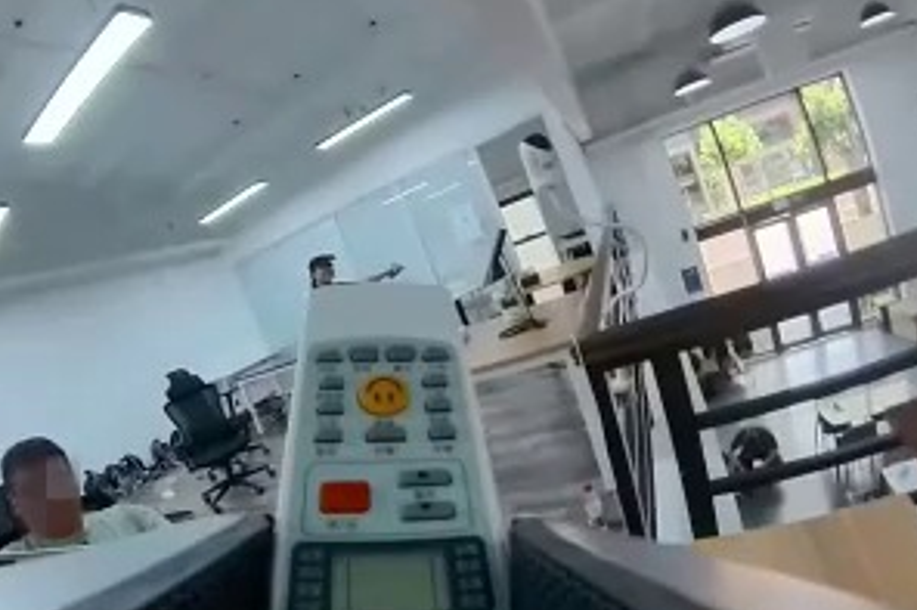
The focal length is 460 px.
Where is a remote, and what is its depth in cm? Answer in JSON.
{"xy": [388, 481], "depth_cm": 10.7}
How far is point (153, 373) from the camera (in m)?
5.675
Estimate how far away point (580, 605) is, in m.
0.071
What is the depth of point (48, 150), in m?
3.892
